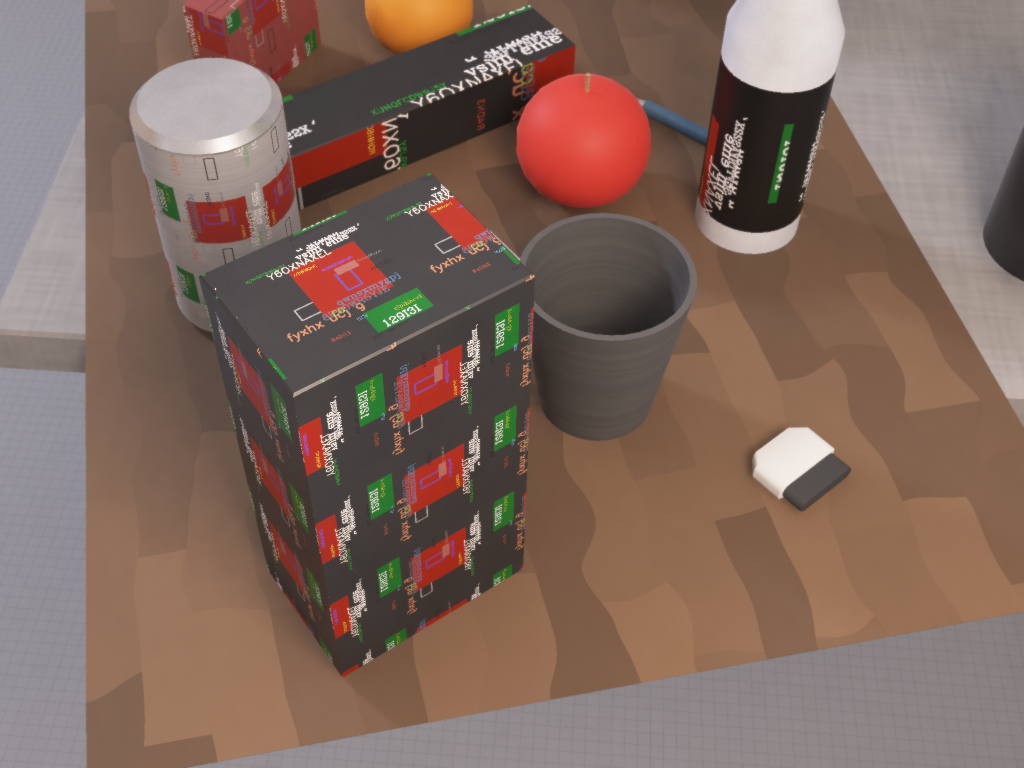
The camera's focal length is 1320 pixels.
How far away from the viewer does the box @ (381, 412) sit?
(A) 0.425 m
(B) 0.733 m
A
is the point at (194, 169) behind the point at (349, 401) depth-wise
(A) No
(B) Yes
B
Measure the cup @ (605, 297) to the box @ (381, 412), straight line.
(A) 0.103 m
(B) 0.215 m
(C) 0.050 m
B
how far past the point at (449, 222) is the cup @ (605, 297), depth-wise
(A) 0.174 m
(B) 0.043 m
(C) 0.348 m
(D) 0.087 m
A
Work out which of the point at (382, 157) and the point at (424, 623) is closer to the camera.
(A) the point at (382, 157)
(B) the point at (424, 623)
B
How far is the can @ (214, 168) from where the picture was taken?
(A) 2.544 m
(B) 0.562 m
(C) 1.195 m
(D) 5.414 m
B
